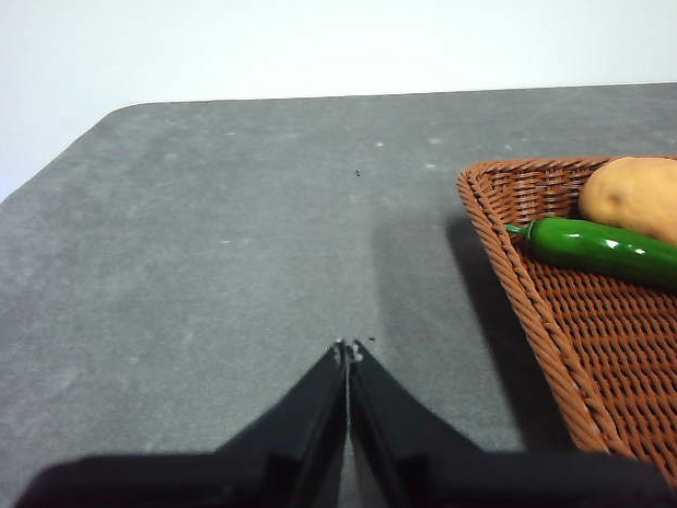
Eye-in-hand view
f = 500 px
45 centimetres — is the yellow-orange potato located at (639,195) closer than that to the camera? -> yes
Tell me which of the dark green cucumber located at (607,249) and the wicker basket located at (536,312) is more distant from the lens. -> the dark green cucumber
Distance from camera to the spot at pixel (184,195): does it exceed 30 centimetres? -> yes
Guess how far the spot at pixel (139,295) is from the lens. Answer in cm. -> 34.9 centimetres
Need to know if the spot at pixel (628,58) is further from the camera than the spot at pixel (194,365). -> yes
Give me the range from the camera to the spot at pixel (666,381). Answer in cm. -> 24.8 centimetres
